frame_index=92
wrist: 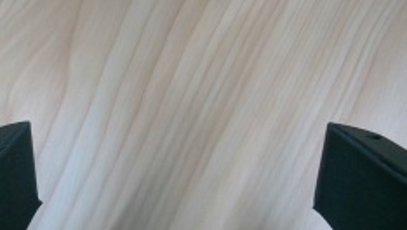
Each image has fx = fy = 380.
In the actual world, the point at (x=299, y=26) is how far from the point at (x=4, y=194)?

5.4 inches.

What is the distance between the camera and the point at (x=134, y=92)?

5.9 inches.

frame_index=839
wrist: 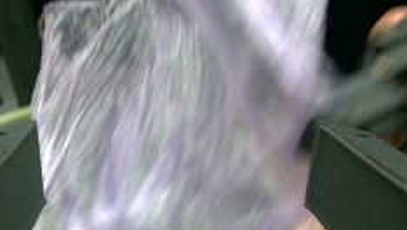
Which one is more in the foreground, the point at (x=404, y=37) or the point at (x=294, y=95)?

The point at (x=294, y=95).

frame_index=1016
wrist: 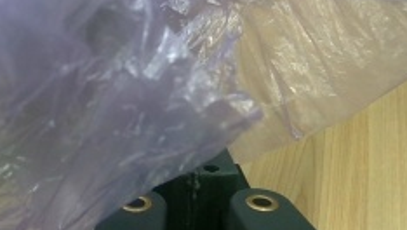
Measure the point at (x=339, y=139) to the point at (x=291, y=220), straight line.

9.2 inches.

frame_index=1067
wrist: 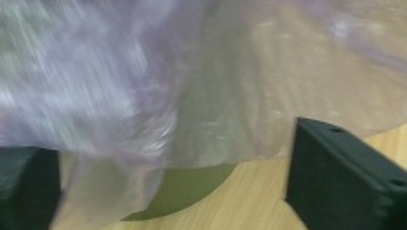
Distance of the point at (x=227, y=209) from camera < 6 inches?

No.

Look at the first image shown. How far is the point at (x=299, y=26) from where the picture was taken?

6.7 inches.

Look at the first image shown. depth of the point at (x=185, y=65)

6.2 inches.

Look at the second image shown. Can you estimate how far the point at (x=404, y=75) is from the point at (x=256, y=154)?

3.1 inches.

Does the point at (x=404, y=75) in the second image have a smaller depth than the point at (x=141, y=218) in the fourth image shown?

Yes.

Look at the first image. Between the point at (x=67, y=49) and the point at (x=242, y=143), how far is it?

3.3 inches.

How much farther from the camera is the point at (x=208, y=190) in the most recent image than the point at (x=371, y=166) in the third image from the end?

6.9 inches.

